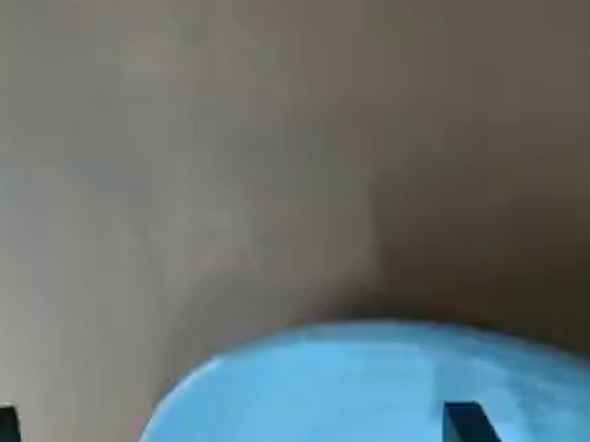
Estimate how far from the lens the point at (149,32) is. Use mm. about 168 millimetres
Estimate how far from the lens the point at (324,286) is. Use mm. about 167 millimetres
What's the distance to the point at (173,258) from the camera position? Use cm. about 19.1 centimetres
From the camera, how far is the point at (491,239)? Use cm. about 14.0 centimetres
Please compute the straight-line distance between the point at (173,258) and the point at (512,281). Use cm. about 8.8 centimetres
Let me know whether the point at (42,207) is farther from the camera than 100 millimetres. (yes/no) yes
